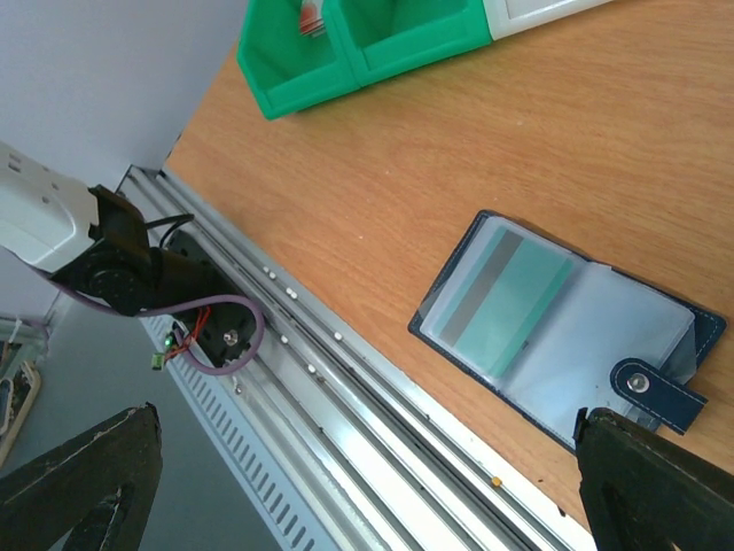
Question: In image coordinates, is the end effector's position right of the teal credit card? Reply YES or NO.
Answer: NO.

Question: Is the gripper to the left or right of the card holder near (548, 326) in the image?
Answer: left

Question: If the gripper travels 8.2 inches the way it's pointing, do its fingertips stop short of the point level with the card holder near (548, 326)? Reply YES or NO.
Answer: NO.

